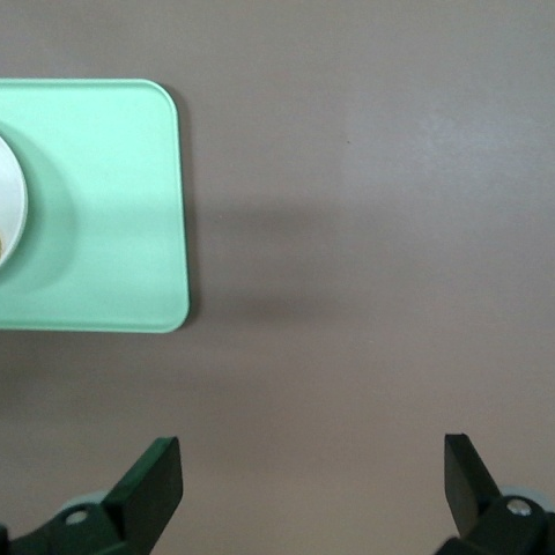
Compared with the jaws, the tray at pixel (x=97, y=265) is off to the left.
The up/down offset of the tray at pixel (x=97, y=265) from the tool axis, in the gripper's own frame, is 1.4 in up.
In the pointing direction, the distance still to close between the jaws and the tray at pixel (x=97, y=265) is 13.4 in.
